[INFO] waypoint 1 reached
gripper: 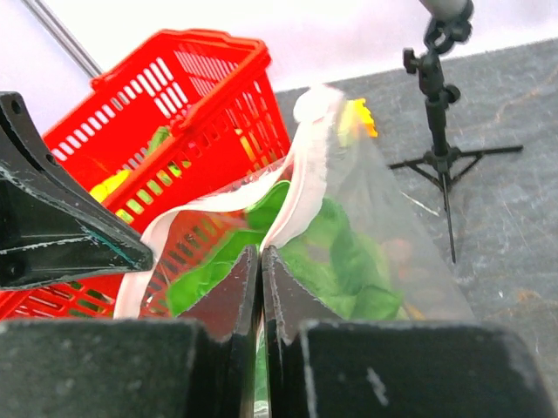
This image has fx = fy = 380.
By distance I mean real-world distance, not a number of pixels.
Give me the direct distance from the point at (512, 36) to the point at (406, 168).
Just about 30.2 centimeters.
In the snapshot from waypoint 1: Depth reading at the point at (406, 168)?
55.5 centimeters.
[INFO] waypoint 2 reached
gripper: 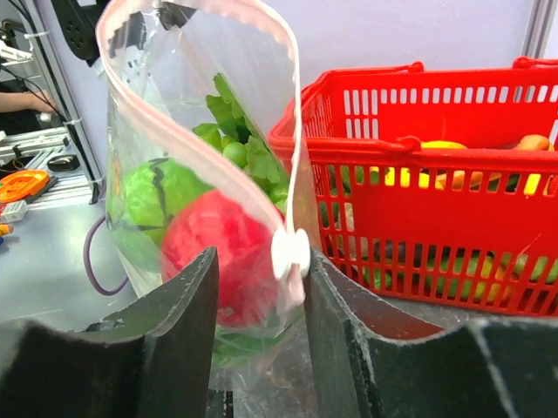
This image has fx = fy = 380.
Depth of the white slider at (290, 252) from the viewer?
It's about 13.7 centimeters away.
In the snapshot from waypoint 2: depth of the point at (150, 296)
About 9.1 centimeters.
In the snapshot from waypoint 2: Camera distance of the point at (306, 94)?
54.8 centimeters from the camera.
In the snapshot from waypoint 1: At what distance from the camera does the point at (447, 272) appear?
It's about 43.7 centimeters away.
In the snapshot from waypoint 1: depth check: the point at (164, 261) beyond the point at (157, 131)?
No
